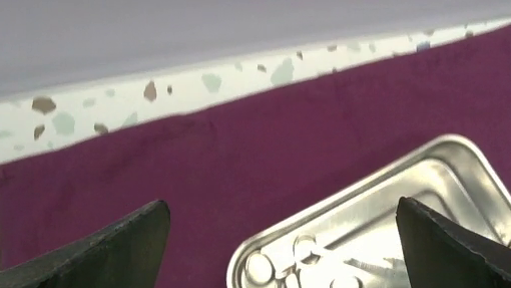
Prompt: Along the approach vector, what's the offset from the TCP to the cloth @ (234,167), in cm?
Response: 13.7 centimeters

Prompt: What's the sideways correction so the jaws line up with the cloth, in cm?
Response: left: 5.4 centimeters

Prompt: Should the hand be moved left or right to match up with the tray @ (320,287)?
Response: right

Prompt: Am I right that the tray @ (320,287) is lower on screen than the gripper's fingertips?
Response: yes

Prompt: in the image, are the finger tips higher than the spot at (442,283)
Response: yes

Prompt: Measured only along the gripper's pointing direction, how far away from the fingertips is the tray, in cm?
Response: 4.5 centimeters

